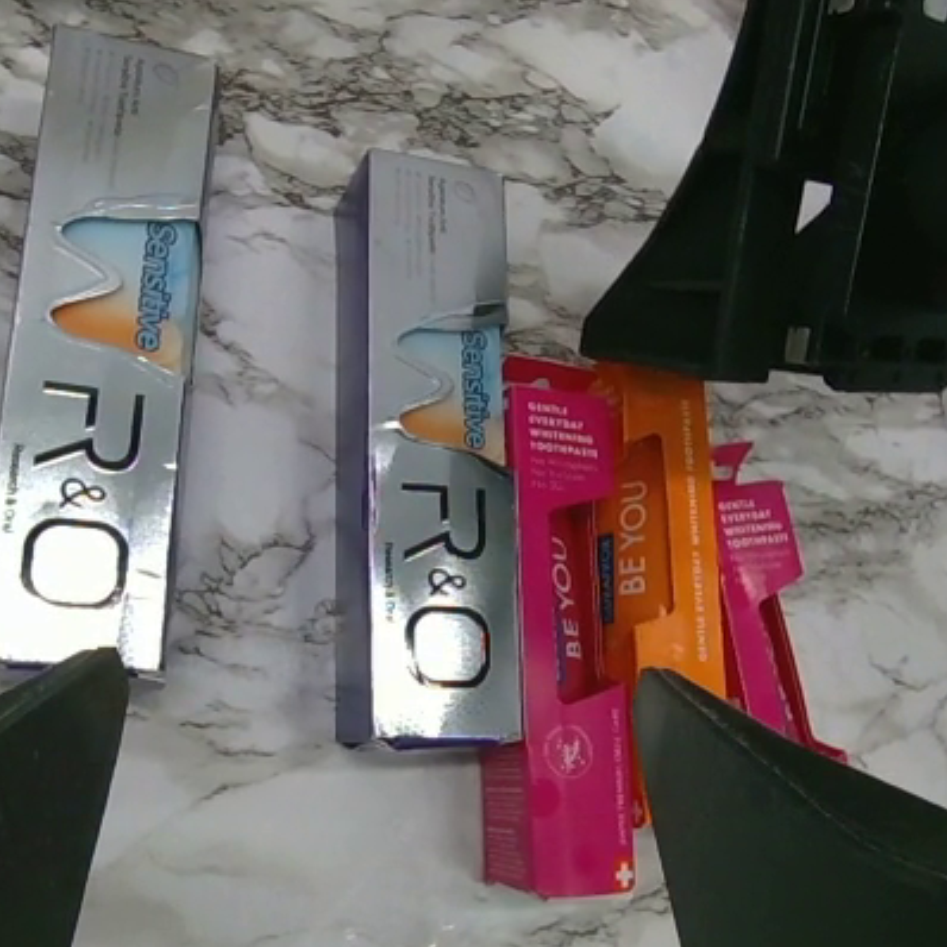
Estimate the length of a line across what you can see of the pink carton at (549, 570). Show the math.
Actual size: about 15.7 cm
Endpoints: (544, 388), (560, 896)
Size in pixels = sqrt((560 - 544)^2 + (896 - 388)^2) = 508 px
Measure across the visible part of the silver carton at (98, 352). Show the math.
Actual size: about 4.7 cm
Endpoints: (11, 343), (190, 362)
Size in pixels = sqrt((190 - 11)^2 + (362 - 343)^2) = 180 px
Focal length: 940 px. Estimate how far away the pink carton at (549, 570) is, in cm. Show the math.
Depth = focal length * actual size / size in pixels = 940 * 15.7 / 508 = 29.1 cm
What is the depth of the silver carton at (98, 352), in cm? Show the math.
Depth = focal length * actual size / size in pixels = 940 * 4.7 / 180 = 24.5 cm
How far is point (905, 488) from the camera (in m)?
0.39
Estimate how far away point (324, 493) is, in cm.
30.8
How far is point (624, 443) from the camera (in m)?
0.31
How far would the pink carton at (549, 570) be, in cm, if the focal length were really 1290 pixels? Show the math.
Depth = focal length * actual size / size in pixels = 1290 * 15.7 / 508 = 39.9 cm
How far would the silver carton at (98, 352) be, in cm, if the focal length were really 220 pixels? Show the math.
Depth = focal length * actual size / size in pixels = 220 * 4.7 / 180 = 5.7 cm
